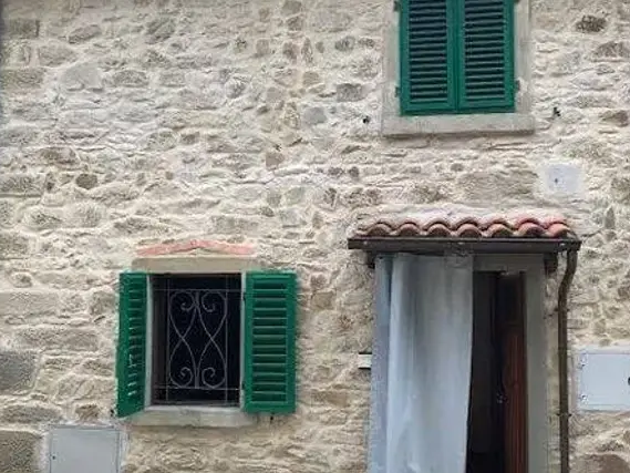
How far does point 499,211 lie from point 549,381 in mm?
1205

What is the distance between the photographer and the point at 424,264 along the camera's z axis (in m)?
5.36

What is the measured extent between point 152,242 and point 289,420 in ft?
5.37

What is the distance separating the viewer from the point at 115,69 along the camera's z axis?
20.0 feet

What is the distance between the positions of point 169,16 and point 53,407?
120 inches

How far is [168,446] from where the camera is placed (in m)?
5.82

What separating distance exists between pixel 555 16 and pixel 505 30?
36 centimetres

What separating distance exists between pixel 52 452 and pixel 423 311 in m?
2.93

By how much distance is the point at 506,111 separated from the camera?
18.6 feet

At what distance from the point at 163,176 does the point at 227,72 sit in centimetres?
91

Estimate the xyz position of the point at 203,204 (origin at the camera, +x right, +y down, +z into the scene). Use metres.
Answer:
(-0.82, -0.24, 5.92)

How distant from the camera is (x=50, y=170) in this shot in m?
6.11

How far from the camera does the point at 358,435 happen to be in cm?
564

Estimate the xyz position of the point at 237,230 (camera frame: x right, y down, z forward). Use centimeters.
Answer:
(-56, -4, 587)

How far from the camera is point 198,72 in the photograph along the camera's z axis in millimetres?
6022

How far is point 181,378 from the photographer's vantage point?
5.97 m

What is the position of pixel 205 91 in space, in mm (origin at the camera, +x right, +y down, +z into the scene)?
(-816, -1080, 6003)

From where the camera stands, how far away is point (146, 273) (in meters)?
5.88
